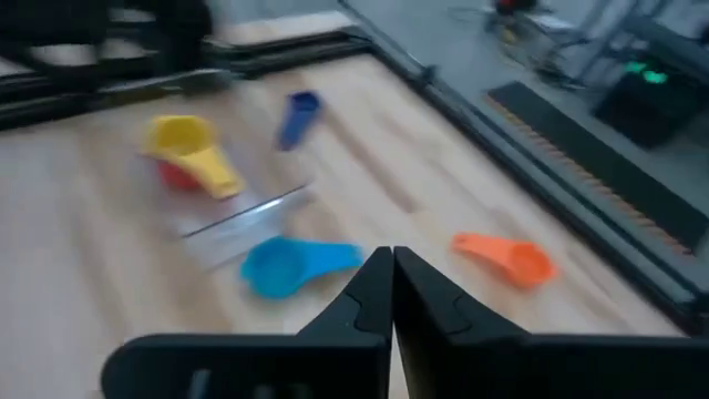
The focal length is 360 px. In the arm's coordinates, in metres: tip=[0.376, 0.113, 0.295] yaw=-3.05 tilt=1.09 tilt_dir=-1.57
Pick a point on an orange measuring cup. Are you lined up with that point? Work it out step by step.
Orange measuring cup: pixel (517, 258)
Going straight down, the gripper lands: below the picture
Offset right in the picture ≈ 0.257 m
Offset up in the picture ≈ 0.210 m
Picture right, in the arm's axes = (cos(yaw), sin(yaw)) = (cos(-3.05), sin(-3.05)) = (-0.996, -0.091)
Picture up, in the arm's axes = (-sin(yaw), cos(yaw)) = (0.091, -0.996)
Move = offset right × picture right + offset up × picture up = 0.257 × (-0.996, -0.091) + 0.210 × (0.091, -0.996) = (-0.237, -0.233) m
Goal = tip + move = (0.376, 0.113) + (-0.237, -0.233) = (0.139, -0.120) m
Distance to move = √((-0.237)² + (-0.233)²) = 0.332 m
Lined up (within 0.02 m)? 0.332 ≥ 0.02, so no
